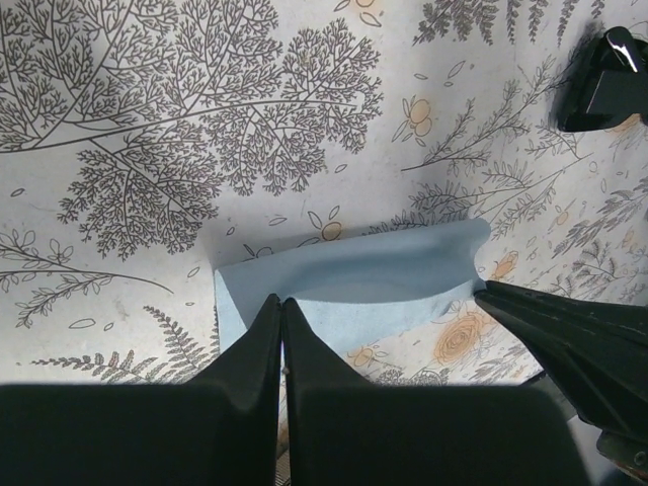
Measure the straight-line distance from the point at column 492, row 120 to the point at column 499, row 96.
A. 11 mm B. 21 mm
A. 11 mm
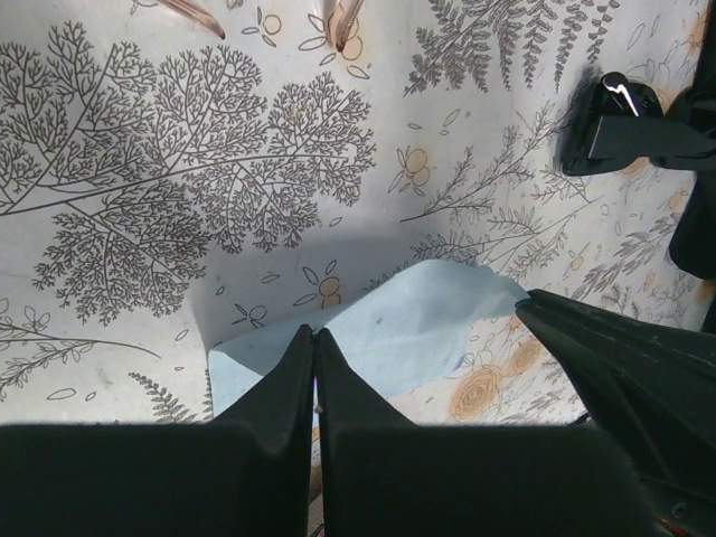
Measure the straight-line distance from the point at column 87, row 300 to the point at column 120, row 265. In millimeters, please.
15 mm
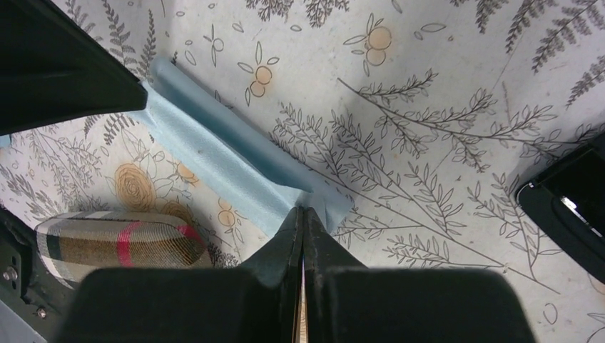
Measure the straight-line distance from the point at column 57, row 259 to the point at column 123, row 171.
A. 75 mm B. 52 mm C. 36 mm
A. 75 mm
